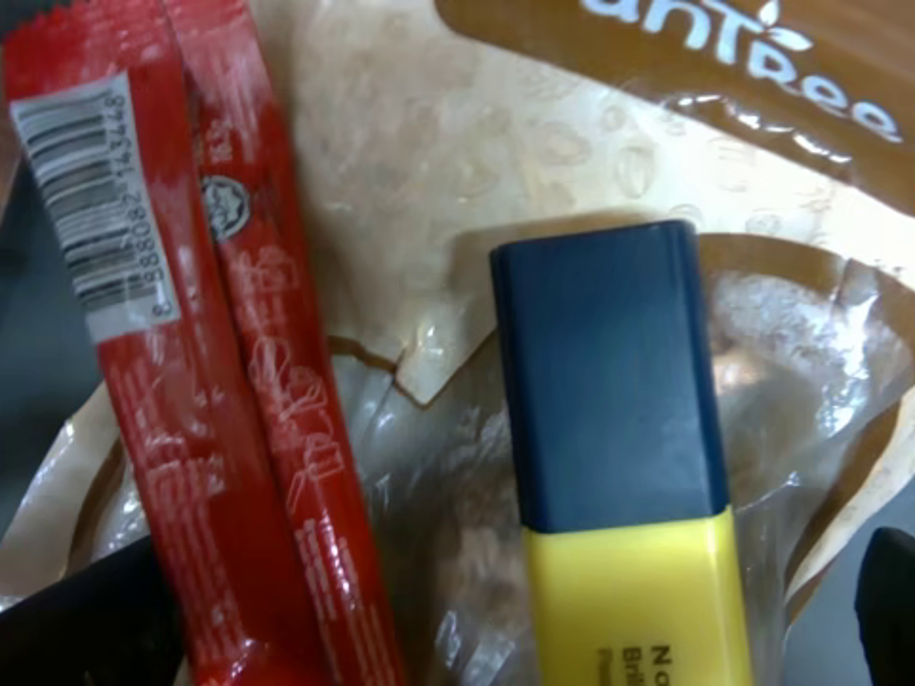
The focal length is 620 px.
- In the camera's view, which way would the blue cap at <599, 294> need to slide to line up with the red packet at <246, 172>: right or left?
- Left
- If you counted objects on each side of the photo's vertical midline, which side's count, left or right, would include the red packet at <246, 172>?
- Left
